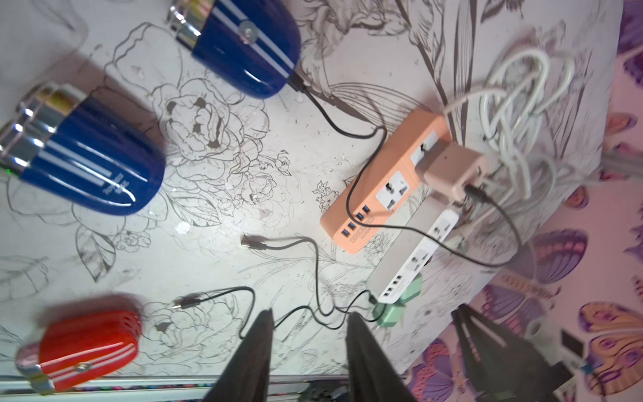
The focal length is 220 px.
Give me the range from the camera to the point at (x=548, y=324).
12.3 in
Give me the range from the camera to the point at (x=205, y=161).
7.1 in
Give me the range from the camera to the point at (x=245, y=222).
8.6 in
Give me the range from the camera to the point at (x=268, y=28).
5.2 in
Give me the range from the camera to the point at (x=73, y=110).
4.5 in
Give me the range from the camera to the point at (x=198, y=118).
6.5 in
